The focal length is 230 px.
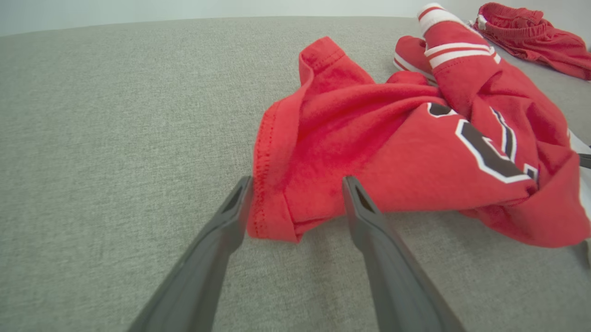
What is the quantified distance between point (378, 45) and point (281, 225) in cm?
25.7

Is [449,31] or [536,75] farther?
[536,75]

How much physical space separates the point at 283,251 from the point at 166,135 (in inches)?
4.32

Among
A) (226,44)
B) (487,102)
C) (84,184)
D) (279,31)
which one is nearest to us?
(84,184)

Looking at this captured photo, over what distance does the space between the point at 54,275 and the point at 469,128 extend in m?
0.23

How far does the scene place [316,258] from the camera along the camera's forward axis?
0.401 feet

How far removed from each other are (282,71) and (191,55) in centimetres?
9.1

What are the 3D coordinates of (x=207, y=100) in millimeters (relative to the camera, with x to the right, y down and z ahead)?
(-68, -46, 177)

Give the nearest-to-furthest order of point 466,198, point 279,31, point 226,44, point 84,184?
point 466,198 → point 84,184 → point 226,44 → point 279,31

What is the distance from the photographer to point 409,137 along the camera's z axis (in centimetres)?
12.5

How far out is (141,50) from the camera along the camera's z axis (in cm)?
21.9

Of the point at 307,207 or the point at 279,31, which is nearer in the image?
the point at 307,207

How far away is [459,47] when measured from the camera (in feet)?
0.54

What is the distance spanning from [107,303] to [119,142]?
9.6 cm

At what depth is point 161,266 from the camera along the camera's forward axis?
11.1 centimetres

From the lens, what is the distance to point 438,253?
5.24 inches

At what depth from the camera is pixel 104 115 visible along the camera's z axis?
160 mm

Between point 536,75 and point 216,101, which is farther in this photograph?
point 536,75

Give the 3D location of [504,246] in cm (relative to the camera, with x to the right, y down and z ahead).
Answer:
(13.7, 5.6, 14.1)

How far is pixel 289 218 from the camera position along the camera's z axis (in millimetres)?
113

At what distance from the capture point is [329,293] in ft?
0.38

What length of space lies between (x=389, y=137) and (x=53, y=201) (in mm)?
200

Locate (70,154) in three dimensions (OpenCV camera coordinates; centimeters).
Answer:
(-14.3, -0.4, 14.0)
